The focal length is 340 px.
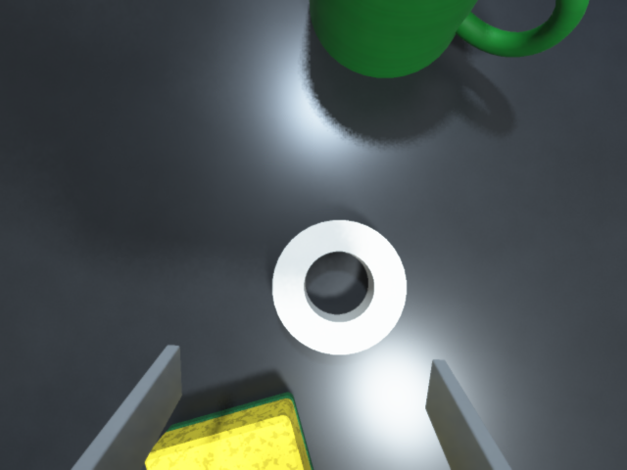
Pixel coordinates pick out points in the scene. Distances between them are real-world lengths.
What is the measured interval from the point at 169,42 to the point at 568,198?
220 millimetres

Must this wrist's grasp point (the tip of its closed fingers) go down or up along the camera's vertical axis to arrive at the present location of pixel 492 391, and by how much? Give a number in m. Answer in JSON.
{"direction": "down", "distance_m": 0.038}

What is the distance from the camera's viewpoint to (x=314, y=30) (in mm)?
177

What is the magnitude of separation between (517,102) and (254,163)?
13.9cm

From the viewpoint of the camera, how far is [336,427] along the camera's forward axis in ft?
0.556

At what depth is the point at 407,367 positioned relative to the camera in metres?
0.170

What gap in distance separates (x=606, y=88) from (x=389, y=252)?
0.473 ft

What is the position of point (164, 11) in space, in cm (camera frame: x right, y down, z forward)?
(-7.8, -11.7, 17.9)

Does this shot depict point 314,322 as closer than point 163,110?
Yes

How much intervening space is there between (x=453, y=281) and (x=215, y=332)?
0.402ft

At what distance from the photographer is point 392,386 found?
17.0 centimetres

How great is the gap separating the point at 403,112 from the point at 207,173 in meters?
0.105

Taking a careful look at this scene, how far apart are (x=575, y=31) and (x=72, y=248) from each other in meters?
0.282

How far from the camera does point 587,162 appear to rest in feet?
0.570

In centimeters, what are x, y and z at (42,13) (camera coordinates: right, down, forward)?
(-14.2, -11.7, 18.0)

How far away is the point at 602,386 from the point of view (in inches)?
6.66

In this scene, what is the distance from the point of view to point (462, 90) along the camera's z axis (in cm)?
17.6

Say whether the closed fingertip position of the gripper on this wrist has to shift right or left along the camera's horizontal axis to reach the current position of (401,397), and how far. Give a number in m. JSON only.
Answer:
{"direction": "right", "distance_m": 0.046}

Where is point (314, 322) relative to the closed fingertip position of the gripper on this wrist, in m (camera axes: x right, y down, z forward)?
(0.003, 0.000, 0.058)

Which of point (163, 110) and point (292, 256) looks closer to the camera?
point (292, 256)

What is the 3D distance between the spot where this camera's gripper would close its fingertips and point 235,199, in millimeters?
106

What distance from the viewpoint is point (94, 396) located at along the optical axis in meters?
0.171

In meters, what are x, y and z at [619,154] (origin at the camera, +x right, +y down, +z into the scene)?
(0.155, -0.041, 0.174)

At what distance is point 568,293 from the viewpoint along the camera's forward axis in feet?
0.561

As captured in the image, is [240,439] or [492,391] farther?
[492,391]
